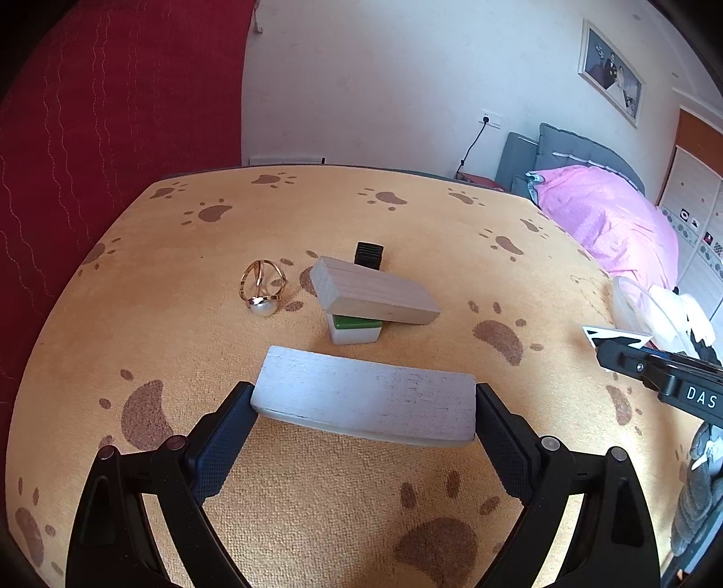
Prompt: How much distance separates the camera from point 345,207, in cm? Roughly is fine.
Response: 31 cm

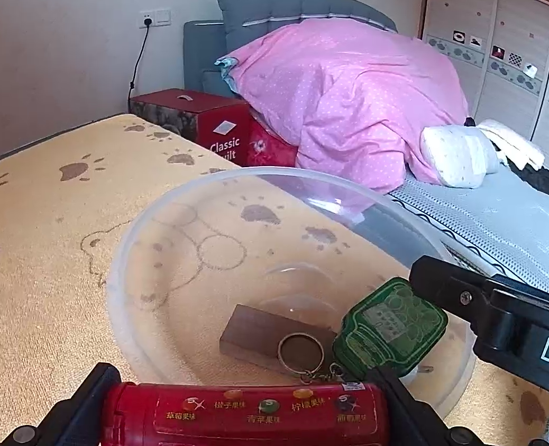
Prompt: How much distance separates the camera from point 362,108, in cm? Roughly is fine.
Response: 100 cm

